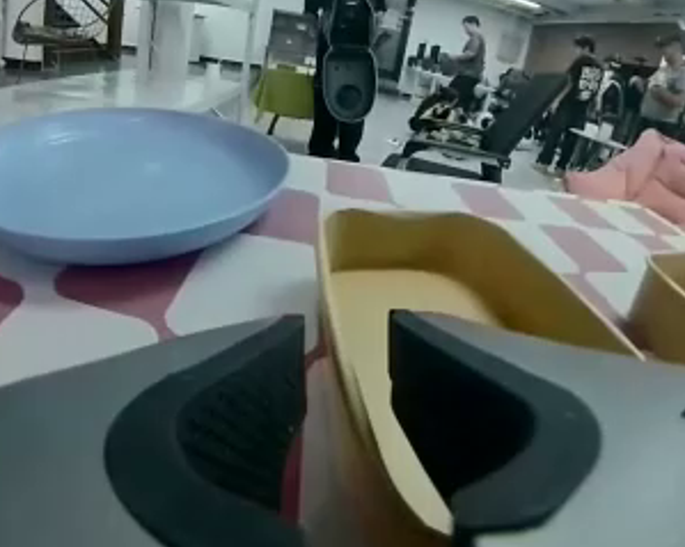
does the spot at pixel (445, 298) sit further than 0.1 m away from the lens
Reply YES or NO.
YES.

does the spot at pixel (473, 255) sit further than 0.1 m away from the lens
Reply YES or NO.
YES.

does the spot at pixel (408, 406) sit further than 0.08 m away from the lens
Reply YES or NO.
YES.

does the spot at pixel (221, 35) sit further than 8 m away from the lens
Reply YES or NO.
NO.

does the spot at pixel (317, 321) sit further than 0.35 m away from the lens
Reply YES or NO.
NO.

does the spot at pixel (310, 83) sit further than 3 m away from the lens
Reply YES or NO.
NO.

